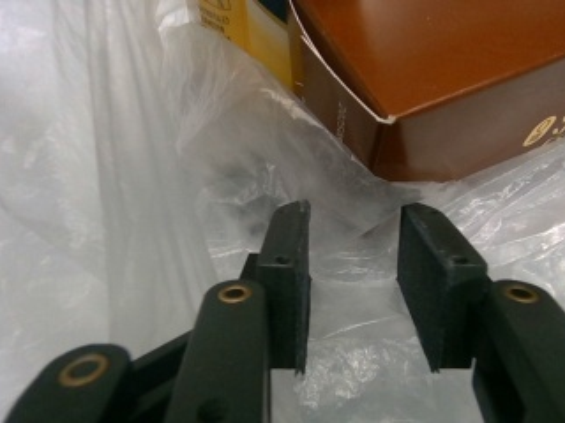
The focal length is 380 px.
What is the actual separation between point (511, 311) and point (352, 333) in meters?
0.054

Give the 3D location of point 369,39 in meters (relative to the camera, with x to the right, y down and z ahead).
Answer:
(0.025, -0.048, 0.105)

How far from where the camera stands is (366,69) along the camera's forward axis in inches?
3.98

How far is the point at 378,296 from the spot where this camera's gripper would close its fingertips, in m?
0.020

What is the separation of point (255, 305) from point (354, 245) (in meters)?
0.061

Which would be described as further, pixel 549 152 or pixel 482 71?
pixel 549 152

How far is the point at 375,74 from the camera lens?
3.95 inches

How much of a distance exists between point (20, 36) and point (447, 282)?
21.6 centimetres

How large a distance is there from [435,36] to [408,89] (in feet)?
0.068

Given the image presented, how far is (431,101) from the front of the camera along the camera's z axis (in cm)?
9.6

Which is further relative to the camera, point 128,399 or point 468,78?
point 468,78

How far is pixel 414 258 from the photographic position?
8.8 cm

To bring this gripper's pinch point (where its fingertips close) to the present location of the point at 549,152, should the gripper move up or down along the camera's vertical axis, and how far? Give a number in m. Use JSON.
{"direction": "up", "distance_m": 0.031}

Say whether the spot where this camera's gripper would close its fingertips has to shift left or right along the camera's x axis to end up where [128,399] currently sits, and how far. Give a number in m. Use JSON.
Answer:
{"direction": "left", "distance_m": 0.042}

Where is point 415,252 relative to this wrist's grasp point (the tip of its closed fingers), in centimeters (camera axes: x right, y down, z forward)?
(1.1, 0.2, -2.5)

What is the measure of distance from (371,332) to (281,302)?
0.145 feet

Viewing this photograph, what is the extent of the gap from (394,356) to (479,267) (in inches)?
1.76

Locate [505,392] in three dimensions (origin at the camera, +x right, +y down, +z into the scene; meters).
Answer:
(0.037, 0.030, 0.060)

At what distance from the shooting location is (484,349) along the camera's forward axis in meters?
0.067

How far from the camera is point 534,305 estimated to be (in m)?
0.062

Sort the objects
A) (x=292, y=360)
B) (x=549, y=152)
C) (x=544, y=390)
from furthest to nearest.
(x=549, y=152) > (x=292, y=360) > (x=544, y=390)

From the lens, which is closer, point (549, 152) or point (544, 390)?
point (544, 390)

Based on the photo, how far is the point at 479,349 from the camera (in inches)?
2.71

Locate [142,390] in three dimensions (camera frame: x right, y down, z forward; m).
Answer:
(-0.022, 0.029, 0.063)

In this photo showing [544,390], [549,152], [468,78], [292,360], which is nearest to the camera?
[544,390]

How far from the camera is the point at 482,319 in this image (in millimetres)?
67

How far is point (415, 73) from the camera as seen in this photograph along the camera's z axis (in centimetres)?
9.9
